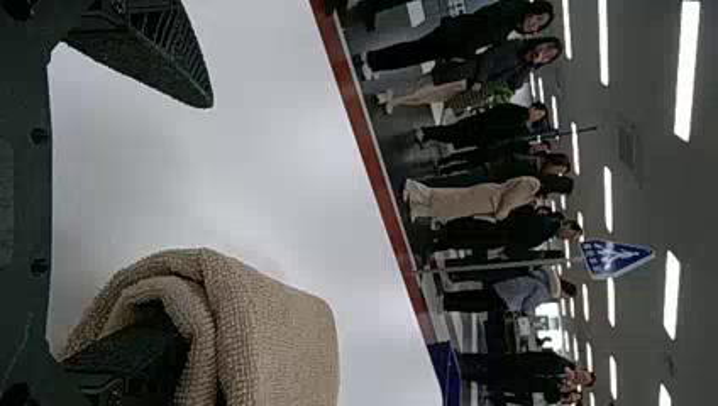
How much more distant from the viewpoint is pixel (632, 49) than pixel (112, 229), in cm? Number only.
420.3
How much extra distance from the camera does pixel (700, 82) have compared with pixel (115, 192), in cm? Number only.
296.0
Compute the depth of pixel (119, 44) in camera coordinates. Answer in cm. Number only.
12.8
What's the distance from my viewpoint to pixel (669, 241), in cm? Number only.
413.7
